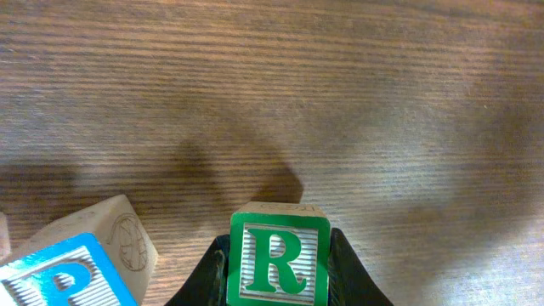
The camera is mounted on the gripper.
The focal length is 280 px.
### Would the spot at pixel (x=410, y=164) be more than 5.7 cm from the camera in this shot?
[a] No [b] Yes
b

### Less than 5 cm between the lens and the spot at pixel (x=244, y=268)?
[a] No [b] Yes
a

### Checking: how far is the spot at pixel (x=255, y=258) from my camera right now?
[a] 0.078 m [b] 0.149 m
a

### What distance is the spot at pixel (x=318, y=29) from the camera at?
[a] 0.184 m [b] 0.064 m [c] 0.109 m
c

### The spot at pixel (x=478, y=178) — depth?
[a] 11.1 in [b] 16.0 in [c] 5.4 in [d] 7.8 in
c

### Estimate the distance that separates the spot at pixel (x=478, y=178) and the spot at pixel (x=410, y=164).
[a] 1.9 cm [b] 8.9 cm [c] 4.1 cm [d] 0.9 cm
c

